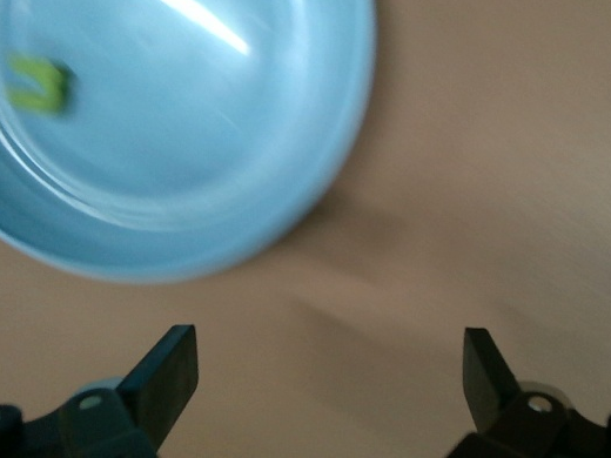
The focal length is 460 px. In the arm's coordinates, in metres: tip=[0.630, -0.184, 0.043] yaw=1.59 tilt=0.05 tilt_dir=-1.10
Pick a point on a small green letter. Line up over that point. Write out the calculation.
Small green letter: pixel (56, 87)
Where the gripper would land: (340, 307)
Gap right in the image: about -0.116 m
Gap up in the image: about 0.099 m
Image right, in the arm's axes = (cos(yaw), sin(yaw)) = (cos(1.59), sin(1.59)) = (-0.019, 1.000)
Image up, in the arm's axes = (-sin(yaw), cos(yaw)) = (-1.000, -0.019)
Move = gap right * image right + gap up * image up = -0.116 * (-0.019, 1.000) + 0.099 * (-1.000, -0.019) = (-0.097, -0.118) m
Goal = tip + move = (0.630, -0.184) + (-0.097, -0.118) = (0.533, -0.302) m
Distance to move = sqrt((-0.097)^2 + (-0.118)^2) = 0.153 m
Already lined up (within 0.02 m)? 0.153 >= 0.02, so no
